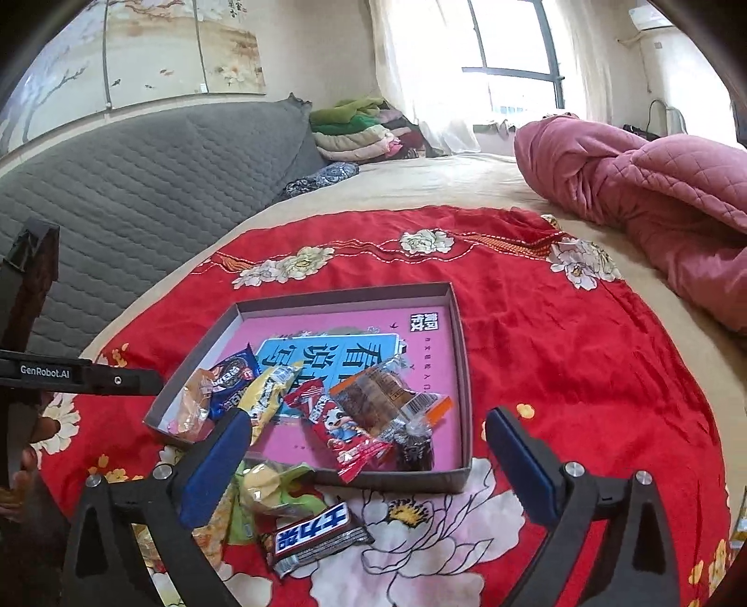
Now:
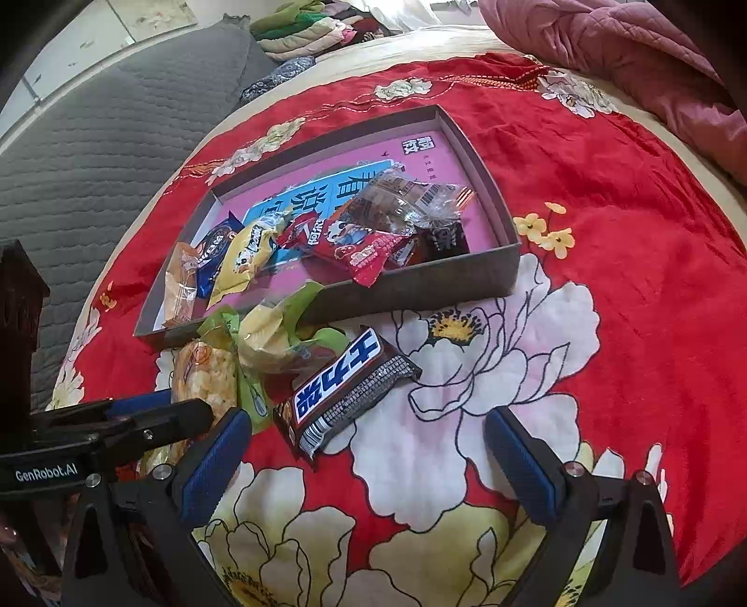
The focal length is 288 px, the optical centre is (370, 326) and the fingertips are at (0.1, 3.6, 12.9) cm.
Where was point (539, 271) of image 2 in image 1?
[489, 475]
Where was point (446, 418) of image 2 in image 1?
[384, 575]
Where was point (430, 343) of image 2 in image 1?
[386, 521]
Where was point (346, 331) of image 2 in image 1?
[325, 496]
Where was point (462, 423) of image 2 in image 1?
[395, 581]
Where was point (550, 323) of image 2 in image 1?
[482, 523]
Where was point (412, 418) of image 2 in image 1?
[360, 569]
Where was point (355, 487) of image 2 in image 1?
[309, 603]
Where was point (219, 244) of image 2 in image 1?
[234, 377]
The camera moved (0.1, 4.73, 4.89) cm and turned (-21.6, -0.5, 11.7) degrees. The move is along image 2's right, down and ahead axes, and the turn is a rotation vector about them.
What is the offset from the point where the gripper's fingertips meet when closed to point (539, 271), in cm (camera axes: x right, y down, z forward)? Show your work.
In image 1: (489, 475)
Lens distortion: too large to triangulate
Depth ≈ 13.7 cm
Right of the camera ≈ 9.3 cm
Down from the camera ≈ -3.1 cm
Offset = (right, down, depth) − fingertips = (9.3, -3.1, 13.7) − (0.1, 3.6, 12.9) = (9.2, -6.7, 0.8) cm
Would closing now pinch that exact spot? no
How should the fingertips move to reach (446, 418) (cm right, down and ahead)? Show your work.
In image 1: (384, 575)
Lens distortion: too large to triangulate
Depth ≈ 11.9 cm
Right of the camera ≈ 3.3 cm
Down from the camera ≈ 4.0 cm
Offset = (right, down, depth) − fingertips = (3.3, 4.0, 11.9) − (0.1, 3.6, 12.9) = (3.2, 0.4, -1.0) cm
Would closing now pinch that exact spot? maybe
